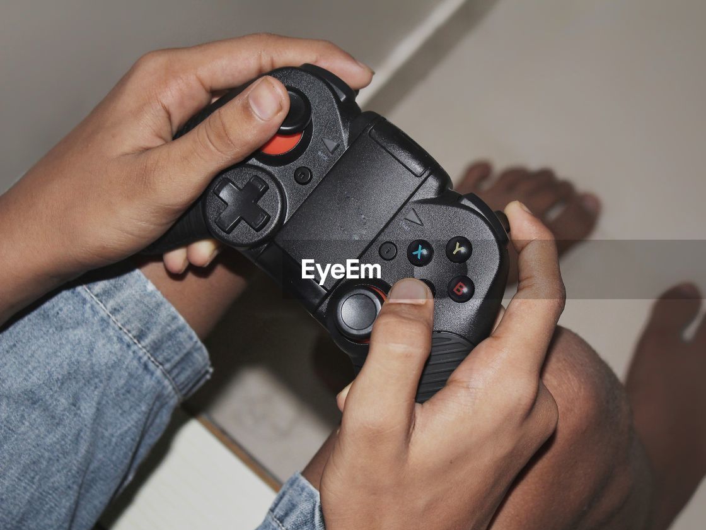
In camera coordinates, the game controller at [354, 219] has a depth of 40.4 cm.
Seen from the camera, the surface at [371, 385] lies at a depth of 35.7 cm.
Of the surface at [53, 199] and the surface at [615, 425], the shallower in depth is the surface at [53, 199].
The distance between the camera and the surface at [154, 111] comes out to 42.8 cm.
